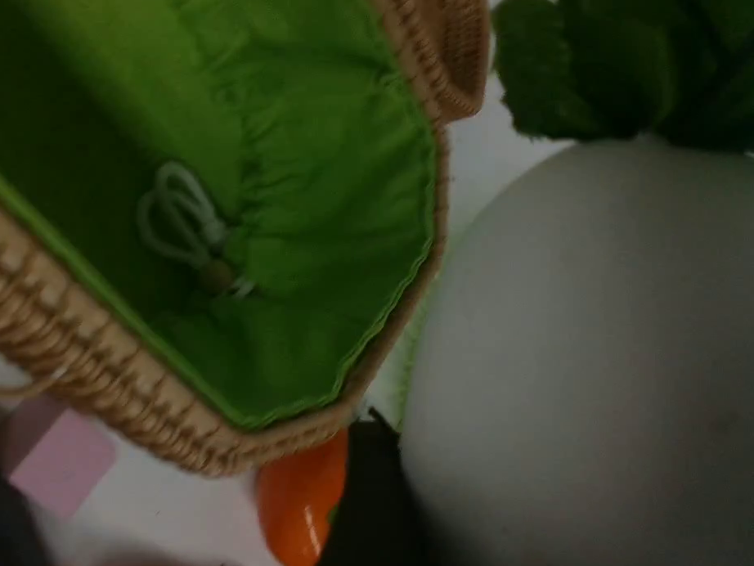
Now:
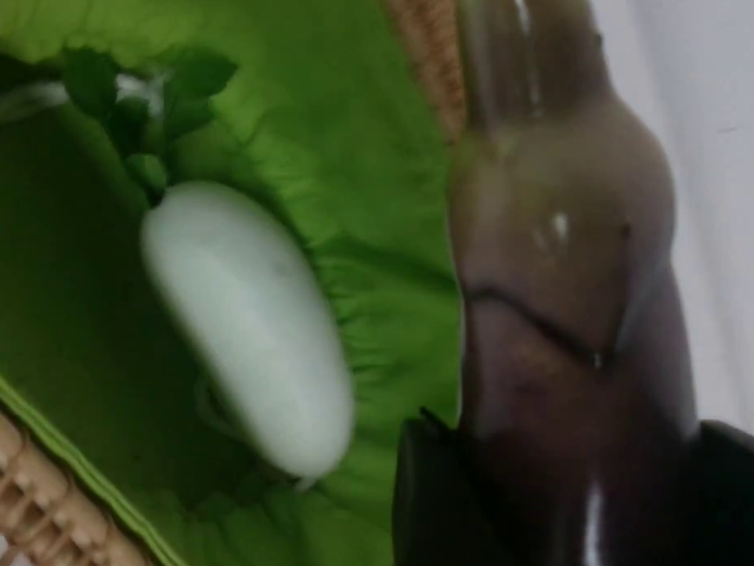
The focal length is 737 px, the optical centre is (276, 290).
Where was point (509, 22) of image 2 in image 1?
out of view
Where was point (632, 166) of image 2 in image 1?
moved
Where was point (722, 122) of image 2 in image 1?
out of view
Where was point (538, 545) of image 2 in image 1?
on the gripper
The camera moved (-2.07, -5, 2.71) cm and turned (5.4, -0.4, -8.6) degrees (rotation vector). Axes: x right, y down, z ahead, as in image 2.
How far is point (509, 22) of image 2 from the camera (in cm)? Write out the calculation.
Match in image 1: out of view, so can't triangulate
Estimated depth ≈ 9.0 cm
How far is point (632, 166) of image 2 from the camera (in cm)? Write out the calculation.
Match in image 1: it moved, so can't triangulate
Estimated depth ≈ 9.0 cm
